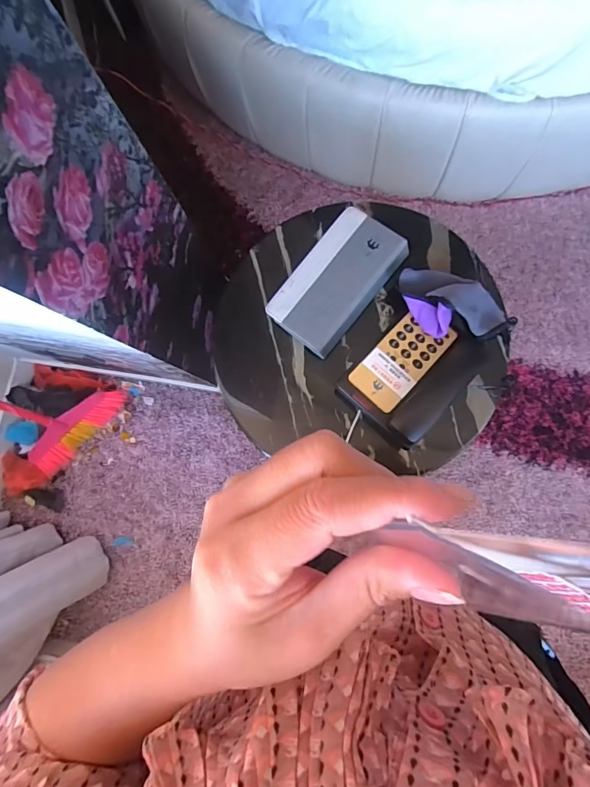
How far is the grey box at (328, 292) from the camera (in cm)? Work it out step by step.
Opposite edges: (383, 225), (292, 336)
Real size ≈ 23.8 cm
Apparent size = √((383 - 292)² + (336 - 225)²) = 144 px
Focal length ≈ 420 px
Depth = focal length × real size / apparent size = 420 × 23.8 / 144 = 69.4 cm
